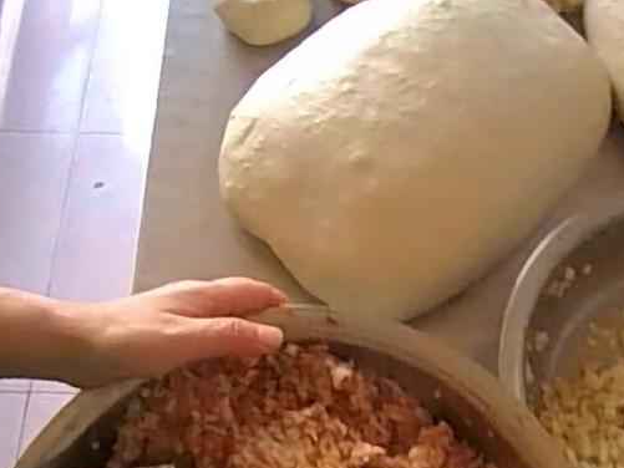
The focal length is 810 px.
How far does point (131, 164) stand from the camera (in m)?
1.658

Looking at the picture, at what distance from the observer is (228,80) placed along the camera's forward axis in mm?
687

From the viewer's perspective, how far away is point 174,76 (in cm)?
71.1

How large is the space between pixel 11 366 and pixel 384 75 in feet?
1.020

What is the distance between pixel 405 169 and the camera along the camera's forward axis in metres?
0.563

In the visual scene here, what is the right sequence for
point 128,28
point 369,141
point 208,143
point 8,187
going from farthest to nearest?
point 128,28 > point 8,187 > point 208,143 > point 369,141

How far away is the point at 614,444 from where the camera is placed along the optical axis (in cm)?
54.4

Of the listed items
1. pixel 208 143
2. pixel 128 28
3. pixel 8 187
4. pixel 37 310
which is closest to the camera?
pixel 37 310

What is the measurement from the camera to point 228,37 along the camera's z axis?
0.705m

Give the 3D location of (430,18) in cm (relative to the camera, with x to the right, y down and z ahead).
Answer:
(9.0, -16.4, 60.1)

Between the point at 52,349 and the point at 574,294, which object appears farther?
the point at 574,294

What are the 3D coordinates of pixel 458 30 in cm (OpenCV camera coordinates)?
(11.0, -15.2, 59.1)

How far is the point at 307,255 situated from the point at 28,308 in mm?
208

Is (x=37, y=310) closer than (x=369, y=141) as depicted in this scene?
Yes

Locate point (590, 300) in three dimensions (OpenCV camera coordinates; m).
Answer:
(0.204, 0.049, 0.583)

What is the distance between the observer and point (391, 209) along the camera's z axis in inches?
22.48

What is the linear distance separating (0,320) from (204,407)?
12.9cm

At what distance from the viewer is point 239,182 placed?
0.600 m

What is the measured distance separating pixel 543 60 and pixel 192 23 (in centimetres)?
31.9

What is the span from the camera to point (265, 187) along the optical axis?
58.6cm

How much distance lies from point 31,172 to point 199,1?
1.042 m

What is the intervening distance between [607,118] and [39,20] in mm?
1524
